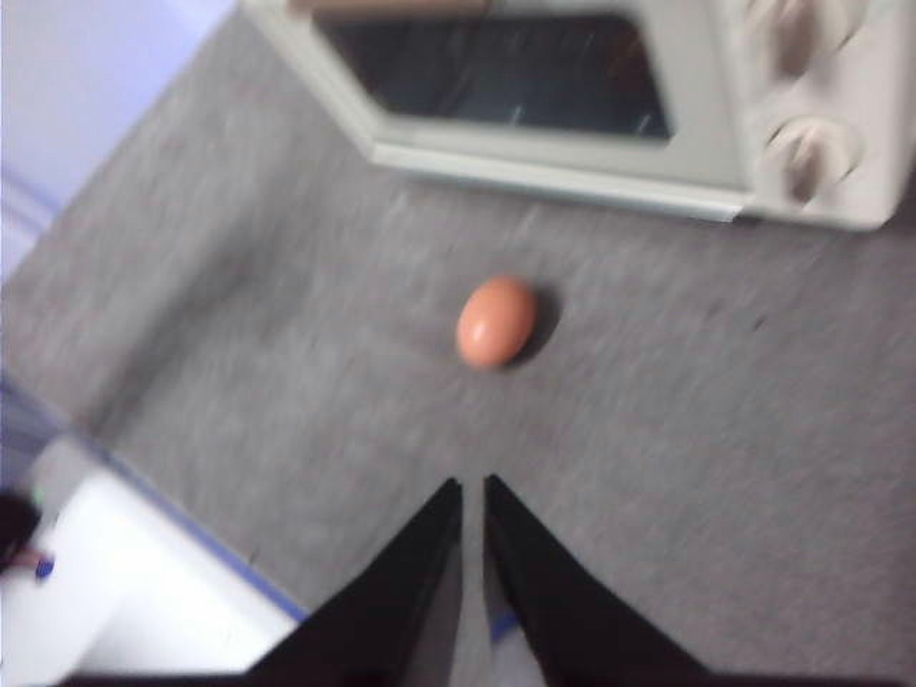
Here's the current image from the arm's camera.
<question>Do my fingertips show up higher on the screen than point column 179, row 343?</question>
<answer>No.</answer>
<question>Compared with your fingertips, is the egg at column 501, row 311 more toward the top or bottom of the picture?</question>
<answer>The egg at column 501, row 311 is nearer the top of the picture than the fingertips.</answer>
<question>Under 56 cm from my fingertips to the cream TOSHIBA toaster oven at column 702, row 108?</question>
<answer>yes</answer>
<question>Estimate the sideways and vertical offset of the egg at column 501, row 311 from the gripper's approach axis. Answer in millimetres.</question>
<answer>The sideways and vertical offset from the gripper's axis to the egg at column 501, row 311 is 19 mm right and 48 mm down.</answer>
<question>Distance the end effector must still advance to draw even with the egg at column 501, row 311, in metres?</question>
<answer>Something like 0.254 m.</answer>
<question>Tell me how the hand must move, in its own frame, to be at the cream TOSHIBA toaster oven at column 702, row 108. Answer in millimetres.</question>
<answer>The gripper should go 109 mm right, 64 mm up and 220 mm forward.</answer>
